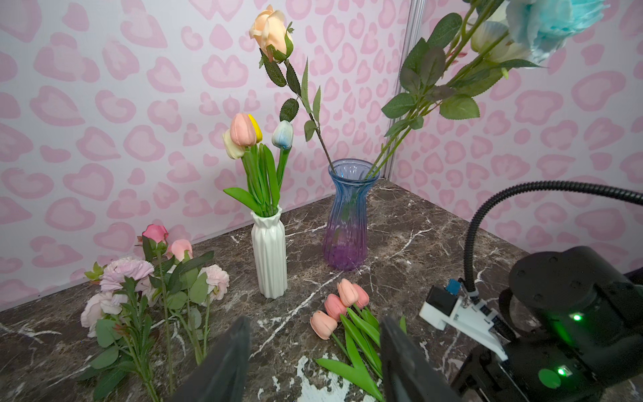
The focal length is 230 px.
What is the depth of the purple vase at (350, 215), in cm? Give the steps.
True size ≈ 23.3 cm
Edge pixels: (346, 270), (355, 159)
Size in the image = √((355 - 346)² + (270 - 159)²) = 111 px
Depth = focal length × true size / size in the image = 230 × 23.3 / 111 = 48.3 cm
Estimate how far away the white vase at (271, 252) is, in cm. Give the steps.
True size ≈ 5.6 cm
Edge pixels: (254, 255), (285, 251)
Size in the image = √((285 - 254)² + (255 - 251)²) = 31 px
Depth = focal length × true size / size in the image = 230 × 5.6 / 31 = 41.5 cm
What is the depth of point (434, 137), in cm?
78.1
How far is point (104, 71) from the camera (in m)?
0.408
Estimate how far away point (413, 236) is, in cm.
62.6
